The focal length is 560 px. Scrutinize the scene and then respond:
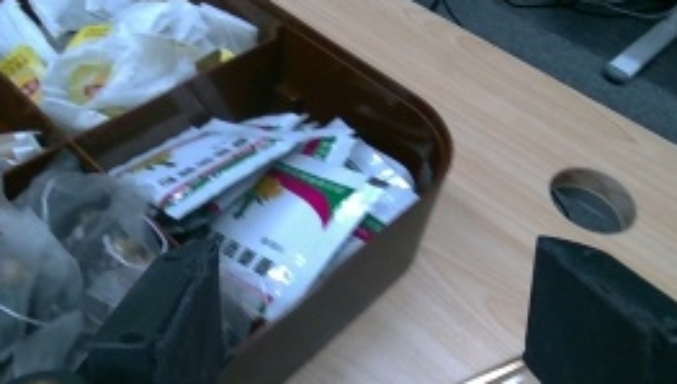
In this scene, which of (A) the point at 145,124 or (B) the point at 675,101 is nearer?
(A) the point at 145,124

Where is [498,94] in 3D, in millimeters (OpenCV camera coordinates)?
(105, -63, 375)

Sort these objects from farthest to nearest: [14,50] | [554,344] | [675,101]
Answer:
[675,101] > [14,50] > [554,344]

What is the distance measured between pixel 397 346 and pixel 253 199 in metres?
0.09

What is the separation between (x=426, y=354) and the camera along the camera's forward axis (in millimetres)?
246

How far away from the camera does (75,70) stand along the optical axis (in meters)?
0.27

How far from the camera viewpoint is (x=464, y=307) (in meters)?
0.26

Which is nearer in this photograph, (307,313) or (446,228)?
(307,313)

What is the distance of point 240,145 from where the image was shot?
246 mm

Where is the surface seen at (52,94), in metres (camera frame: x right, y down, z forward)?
(-0.135, -0.046, 0.265)

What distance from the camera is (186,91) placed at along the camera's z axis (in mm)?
271

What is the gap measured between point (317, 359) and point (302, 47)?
15.8 centimetres

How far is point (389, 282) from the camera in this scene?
0.862 feet

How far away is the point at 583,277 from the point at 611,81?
160.0 cm

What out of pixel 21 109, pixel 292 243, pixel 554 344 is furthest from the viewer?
pixel 21 109

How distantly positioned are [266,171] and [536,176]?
16.6 centimetres

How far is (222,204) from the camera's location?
0.23 metres

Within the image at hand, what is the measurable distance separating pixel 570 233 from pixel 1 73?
29.3cm

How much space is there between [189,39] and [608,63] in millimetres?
1517

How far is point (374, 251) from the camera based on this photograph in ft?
0.71

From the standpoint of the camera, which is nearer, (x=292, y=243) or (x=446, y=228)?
(x=292, y=243)

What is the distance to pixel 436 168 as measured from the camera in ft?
0.82

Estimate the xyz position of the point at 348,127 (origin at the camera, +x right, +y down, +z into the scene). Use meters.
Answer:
(0.005, -0.034, 0.300)
